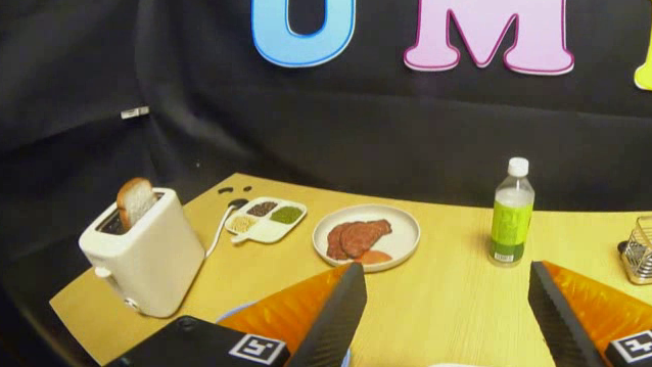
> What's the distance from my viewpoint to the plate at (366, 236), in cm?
Somewhere near 60.5 cm.
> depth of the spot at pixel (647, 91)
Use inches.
I'd estimate 16.4 in.
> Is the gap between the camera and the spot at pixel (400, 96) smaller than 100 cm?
Yes
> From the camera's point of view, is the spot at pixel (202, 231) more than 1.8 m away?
No
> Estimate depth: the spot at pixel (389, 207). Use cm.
67.7 cm, roughly.
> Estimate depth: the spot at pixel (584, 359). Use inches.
It's about 2.4 in away.
